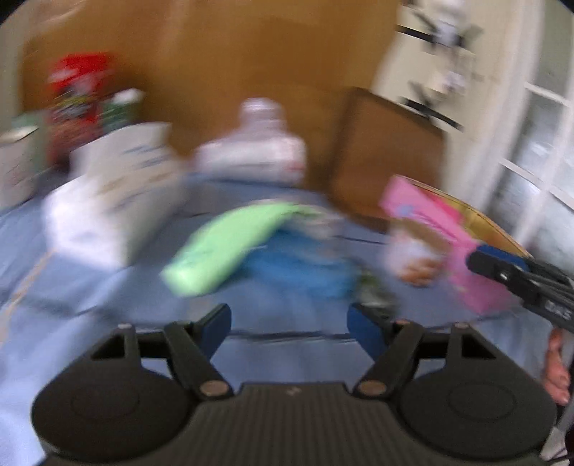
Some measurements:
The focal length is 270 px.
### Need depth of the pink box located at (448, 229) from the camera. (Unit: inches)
14 inches

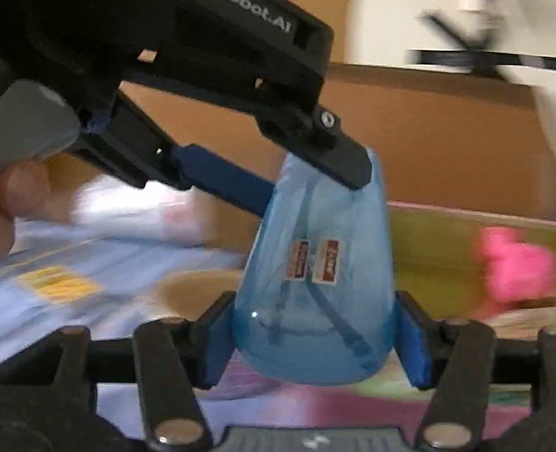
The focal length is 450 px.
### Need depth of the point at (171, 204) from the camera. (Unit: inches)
20 inches

